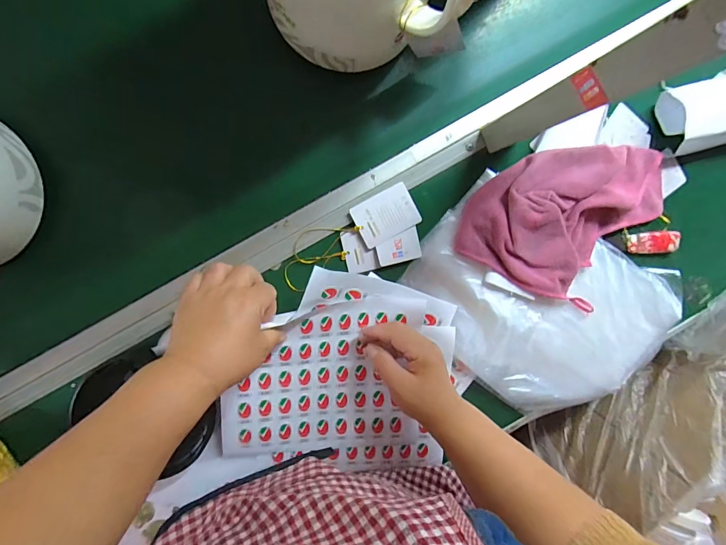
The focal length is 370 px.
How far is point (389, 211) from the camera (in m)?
0.410
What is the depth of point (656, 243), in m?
0.447
